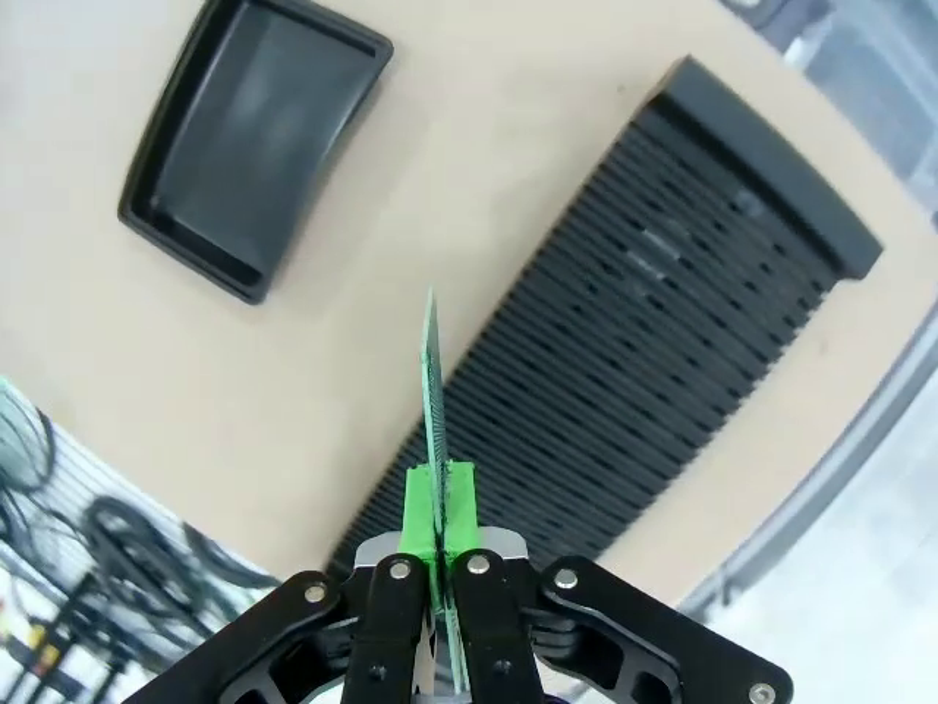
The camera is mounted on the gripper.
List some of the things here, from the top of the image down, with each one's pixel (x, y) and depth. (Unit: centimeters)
- black plastic tray: [258, 96]; 30.5 cm
- black slotted rack: [701, 245]; 30.4 cm

